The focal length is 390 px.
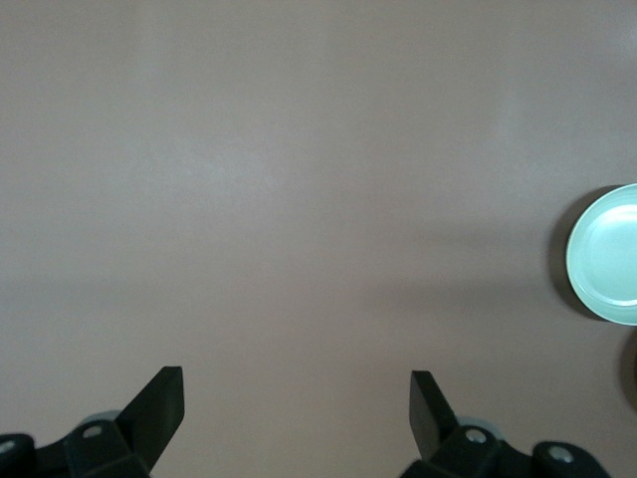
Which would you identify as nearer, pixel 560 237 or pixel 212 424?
pixel 560 237

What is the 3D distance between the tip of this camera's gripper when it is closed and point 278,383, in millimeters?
464

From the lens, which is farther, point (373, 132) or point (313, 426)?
point (313, 426)

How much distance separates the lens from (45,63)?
0.562 m

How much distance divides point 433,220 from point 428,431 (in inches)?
18.23

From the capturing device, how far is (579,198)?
54.6 centimetres

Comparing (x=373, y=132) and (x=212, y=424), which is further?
(x=212, y=424)

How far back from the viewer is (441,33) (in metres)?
0.531

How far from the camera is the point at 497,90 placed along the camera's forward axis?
53.5 cm

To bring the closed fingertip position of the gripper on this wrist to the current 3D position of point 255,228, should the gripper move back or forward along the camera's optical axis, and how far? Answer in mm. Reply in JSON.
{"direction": "forward", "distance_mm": 409}

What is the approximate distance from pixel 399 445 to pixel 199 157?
535mm

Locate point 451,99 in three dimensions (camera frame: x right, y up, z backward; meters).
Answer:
(0.182, 0.202, -0.540)

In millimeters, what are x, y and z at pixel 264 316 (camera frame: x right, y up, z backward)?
(-87, -111, -587)

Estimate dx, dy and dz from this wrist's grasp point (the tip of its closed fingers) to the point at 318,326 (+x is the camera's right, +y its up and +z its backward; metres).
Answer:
(0.006, -0.063, -0.420)

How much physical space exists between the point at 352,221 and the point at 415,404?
1.419 ft

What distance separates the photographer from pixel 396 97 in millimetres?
543

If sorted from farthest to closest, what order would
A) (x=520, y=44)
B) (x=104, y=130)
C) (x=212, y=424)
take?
(x=212, y=424) > (x=104, y=130) > (x=520, y=44)

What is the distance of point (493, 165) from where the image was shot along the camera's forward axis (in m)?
0.547

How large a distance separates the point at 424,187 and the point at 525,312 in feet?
0.781

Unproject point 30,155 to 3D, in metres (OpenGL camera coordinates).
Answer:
(-0.440, 0.132, -0.578)

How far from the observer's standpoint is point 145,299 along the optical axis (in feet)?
1.947

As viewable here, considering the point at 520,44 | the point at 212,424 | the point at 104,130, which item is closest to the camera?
the point at 520,44

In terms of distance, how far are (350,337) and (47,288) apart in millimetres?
480

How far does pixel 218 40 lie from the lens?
0.546 m

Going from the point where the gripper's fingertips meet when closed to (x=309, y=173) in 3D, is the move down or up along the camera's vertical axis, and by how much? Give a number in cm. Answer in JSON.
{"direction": "up", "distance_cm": 16.3}

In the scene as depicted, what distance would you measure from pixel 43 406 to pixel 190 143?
0.489 m

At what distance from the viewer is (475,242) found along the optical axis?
1.837 ft
